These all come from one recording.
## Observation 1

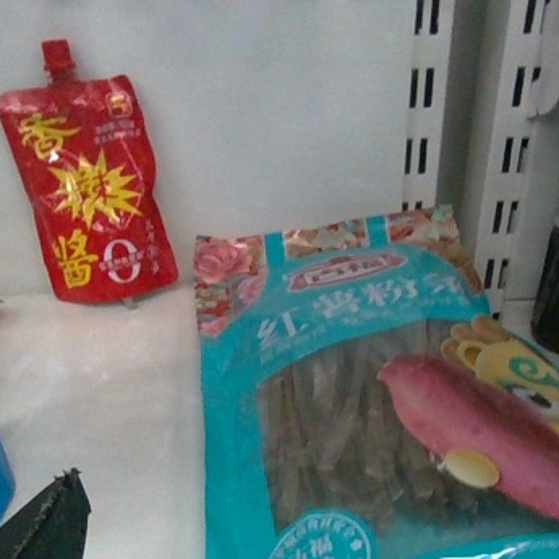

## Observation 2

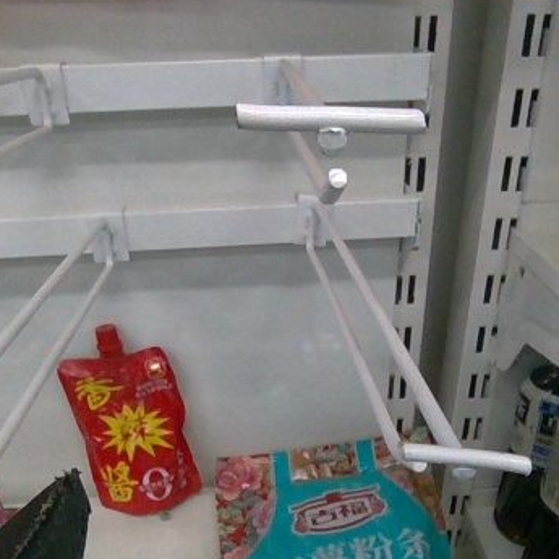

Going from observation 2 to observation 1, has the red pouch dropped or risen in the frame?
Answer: risen
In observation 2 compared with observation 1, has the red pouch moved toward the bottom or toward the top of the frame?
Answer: toward the bottom
